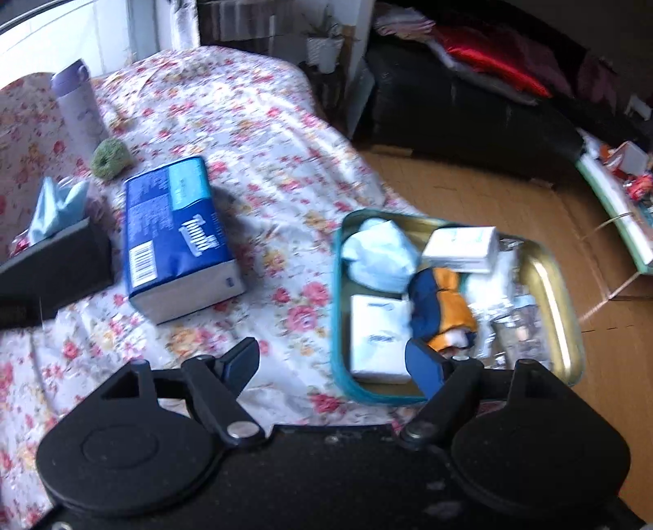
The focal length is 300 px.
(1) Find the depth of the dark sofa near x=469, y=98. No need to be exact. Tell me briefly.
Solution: Around 872 millimetres.
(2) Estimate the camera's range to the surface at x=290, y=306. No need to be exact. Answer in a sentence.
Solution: The camera is 281 millimetres from the surface at x=290, y=306.
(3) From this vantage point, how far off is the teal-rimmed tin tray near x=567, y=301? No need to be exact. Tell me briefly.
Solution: About 312 millimetres from the camera.
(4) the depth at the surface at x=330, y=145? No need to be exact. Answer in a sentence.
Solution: I'd estimate 452 millimetres.
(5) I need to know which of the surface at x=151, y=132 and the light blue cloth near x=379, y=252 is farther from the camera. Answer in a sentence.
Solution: The surface at x=151, y=132 is further away.
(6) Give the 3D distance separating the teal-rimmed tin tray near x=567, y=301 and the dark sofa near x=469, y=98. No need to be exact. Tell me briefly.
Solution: ~871 millimetres
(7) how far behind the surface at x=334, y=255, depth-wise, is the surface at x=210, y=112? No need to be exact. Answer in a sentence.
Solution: The gap is 166 millimetres.
